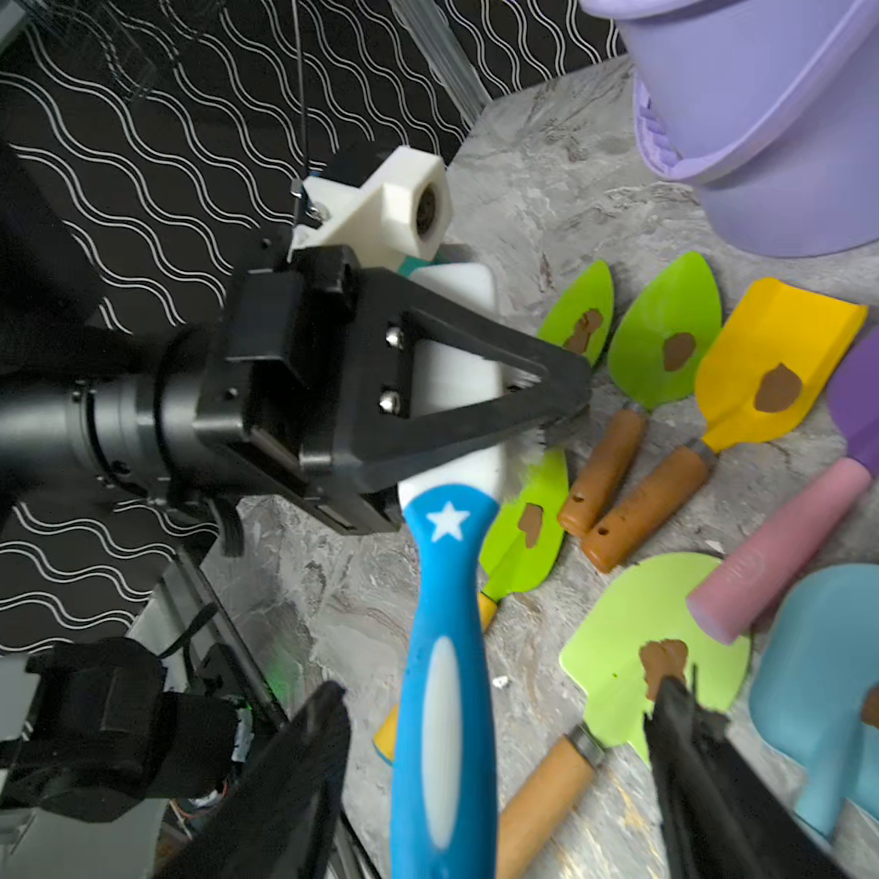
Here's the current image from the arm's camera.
If the image gets a direction arrow showing which way the light-green trowel at (617, 641) must move to reach the gripper, does it point left or right?
Answer:
Left.
Would tapping the light-green trowel at (617, 641) from the left move it closer to the middle of the image?
Answer:
No.
Would the test x > width / 2 evaluate to true for the lilac bucket at (845, 154)?
Answer:
Yes.
